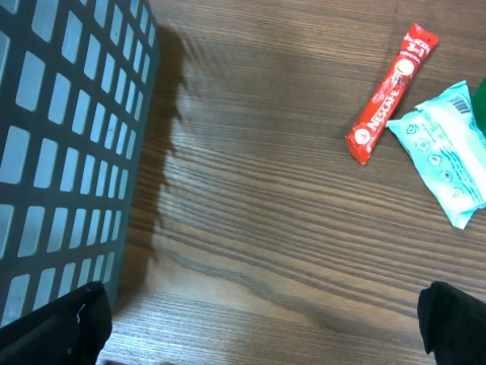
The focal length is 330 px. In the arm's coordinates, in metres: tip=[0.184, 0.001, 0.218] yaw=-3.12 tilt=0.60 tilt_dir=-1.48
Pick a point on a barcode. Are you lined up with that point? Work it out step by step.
Barcode: at (458, 101)
Where the gripper would land if it went straight down: (279, 249)
Offset right in the image: about 0.166 m
Offset up in the image: about 0.136 m
Image right, in the arm's axes = (cos(yaw), sin(yaw)) = (cos(-3.12), sin(-3.12)) = (-1.000, -0.022)
Image up, in the arm's axes = (-sin(yaw), cos(yaw)) = (0.022, -1.000)
Move = offset right * image right + offset up * image up = 0.166 * (-1.000, -0.022) + 0.136 * (0.022, -1.000) = (-0.163, -0.140) m
Goal = tip + move = (0.184, 0.001) + (-0.163, -0.140) = (0.021, -0.139) m
Distance to move = sqrt((-0.163)^2 + (-0.140)^2) = 0.215 m
Lined up (within 0.02 m)? 0.215 >= 0.02, so no
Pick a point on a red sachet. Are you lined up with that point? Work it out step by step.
Red sachet: at (420, 42)
Where the gripper would land if it went straight down: (279, 249)
Offset right in the image: about 0.145 m
Offset up in the image: about 0.210 m
Image right, in the arm's axes = (cos(yaw), sin(yaw)) = (cos(-3.12), sin(-3.12)) = (-1.000, -0.022)
Image up, in the arm's axes = (-sin(yaw), cos(yaw)) = (0.022, -1.000)
Move = offset right * image right + offset up * image up = 0.145 * (-1.000, -0.022) + 0.210 * (0.022, -1.000) = (-0.140, -0.213) m
Goal = tip + move = (0.184, 0.001) + (-0.140, -0.213) = (0.044, -0.212) m
Distance to move = sqrt((-0.140)^2 + (-0.213)^2) = 0.255 m
Lined up (within 0.02 m)? 0.255 >= 0.02, so no
